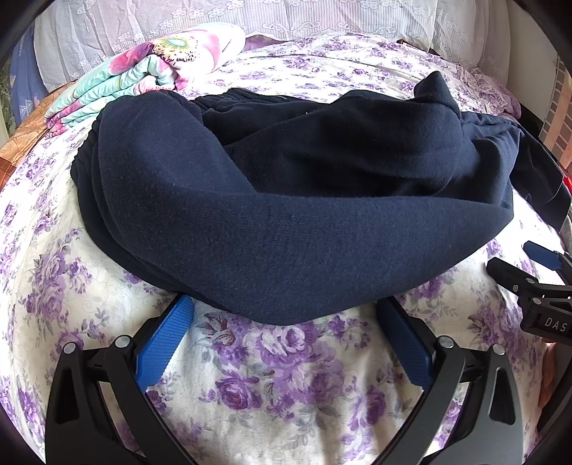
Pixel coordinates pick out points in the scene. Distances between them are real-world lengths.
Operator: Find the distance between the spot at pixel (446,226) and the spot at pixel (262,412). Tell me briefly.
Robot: It comes to 11.1 centimeters.
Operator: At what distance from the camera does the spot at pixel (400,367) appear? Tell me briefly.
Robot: The spot at pixel (400,367) sits about 8.1 centimeters away.
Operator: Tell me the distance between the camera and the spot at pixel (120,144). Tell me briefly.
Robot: Estimated at 6.4 centimeters.
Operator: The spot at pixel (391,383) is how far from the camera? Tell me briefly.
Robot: It's 7.7 centimeters away.
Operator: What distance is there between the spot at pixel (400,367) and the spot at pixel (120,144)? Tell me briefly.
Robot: Best guess: 15.7 centimeters.
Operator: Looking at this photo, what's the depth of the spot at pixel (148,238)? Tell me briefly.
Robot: Maybe 6.6 centimeters.
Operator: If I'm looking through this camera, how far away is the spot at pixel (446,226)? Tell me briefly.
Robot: The spot at pixel (446,226) sits about 7.3 centimeters away.
